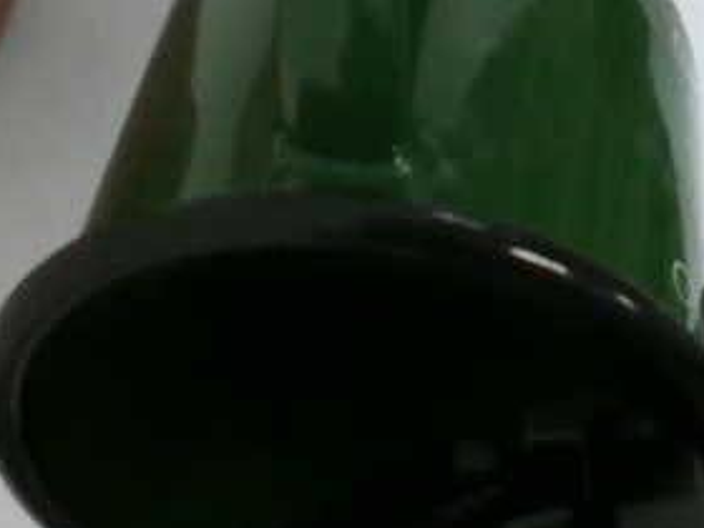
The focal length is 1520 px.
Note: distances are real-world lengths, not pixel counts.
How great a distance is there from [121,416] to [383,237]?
0.071m

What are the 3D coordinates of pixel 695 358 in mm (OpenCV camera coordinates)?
(34, 9, 149)

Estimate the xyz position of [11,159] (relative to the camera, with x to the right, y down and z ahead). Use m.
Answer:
(-0.070, -0.022, 0.317)

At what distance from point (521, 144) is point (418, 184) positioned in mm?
16

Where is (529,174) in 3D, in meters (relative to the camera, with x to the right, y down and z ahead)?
(0.017, -0.009, 0.148)

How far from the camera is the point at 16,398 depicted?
0.535 ft

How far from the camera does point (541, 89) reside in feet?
0.523

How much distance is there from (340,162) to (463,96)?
18 millimetres

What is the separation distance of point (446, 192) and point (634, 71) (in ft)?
0.152

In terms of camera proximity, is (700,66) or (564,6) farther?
(700,66)

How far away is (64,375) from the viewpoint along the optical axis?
181mm

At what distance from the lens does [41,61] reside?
0.312 meters

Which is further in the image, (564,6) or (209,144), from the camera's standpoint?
(564,6)

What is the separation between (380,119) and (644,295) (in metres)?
0.031

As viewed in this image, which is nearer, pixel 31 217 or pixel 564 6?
pixel 564 6

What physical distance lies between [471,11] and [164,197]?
0.041 meters

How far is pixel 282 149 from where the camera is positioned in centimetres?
14.3

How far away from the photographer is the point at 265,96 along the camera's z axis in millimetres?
151

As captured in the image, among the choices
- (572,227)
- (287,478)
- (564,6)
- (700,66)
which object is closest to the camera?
(572,227)

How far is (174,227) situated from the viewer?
142 mm

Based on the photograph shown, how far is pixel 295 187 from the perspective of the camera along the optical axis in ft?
0.459

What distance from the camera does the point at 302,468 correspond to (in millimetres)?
214

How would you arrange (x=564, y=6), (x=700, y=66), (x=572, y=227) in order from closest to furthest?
(x=572, y=227) < (x=564, y=6) < (x=700, y=66)
